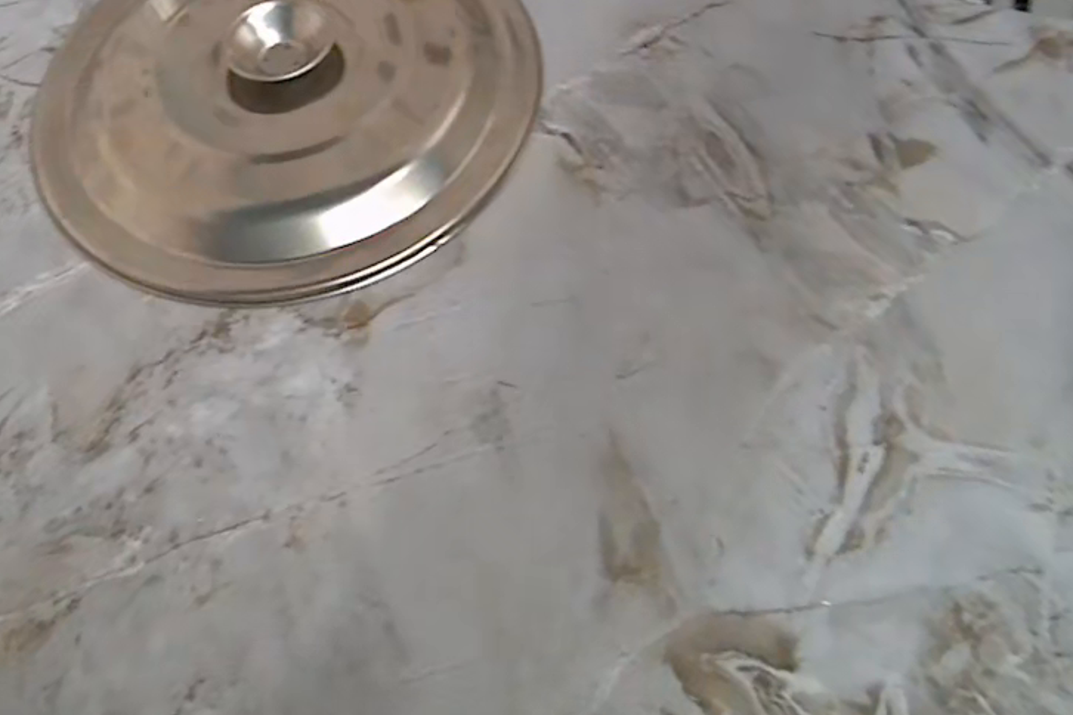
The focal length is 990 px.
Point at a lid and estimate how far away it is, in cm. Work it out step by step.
Position in the image: (283, 114)
Opposite edges: (41, 189), (531, 26)
Size in pixels = √((531 − 41)² + (189 − 26)²) = 516 px
True size ≈ 25.6 cm
Depth = focal length × true size / size in pixels = 990 × 25.6 / 516 = 49.1 cm
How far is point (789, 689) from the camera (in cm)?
33.2
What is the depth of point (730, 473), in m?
0.375
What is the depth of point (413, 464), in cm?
38.8
